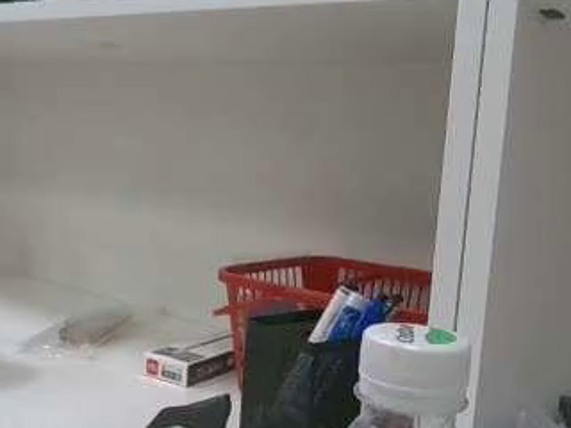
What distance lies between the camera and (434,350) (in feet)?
0.632

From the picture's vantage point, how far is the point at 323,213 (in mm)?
777

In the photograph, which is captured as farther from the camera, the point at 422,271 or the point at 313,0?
the point at 422,271

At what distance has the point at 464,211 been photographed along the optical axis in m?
0.421

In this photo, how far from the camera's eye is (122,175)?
3.228 feet

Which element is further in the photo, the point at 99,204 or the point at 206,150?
the point at 99,204

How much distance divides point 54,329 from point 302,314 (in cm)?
40.2

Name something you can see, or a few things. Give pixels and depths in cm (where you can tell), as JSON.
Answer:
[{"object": "small bottle", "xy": [411, 395], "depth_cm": 19.3}, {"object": "red basket", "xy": [320, 295]}]

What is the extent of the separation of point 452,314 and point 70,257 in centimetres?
75.9

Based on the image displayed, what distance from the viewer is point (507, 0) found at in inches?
15.77

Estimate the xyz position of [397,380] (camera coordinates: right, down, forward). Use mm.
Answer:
(32, 47, 194)

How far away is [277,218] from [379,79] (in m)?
0.201

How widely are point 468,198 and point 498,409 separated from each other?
0.147m

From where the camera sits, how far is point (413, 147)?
707 millimetres

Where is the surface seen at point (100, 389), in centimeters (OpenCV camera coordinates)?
(-16.6, 16.0, 64.7)

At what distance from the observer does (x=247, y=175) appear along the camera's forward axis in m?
0.845

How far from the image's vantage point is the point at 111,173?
0.997 meters
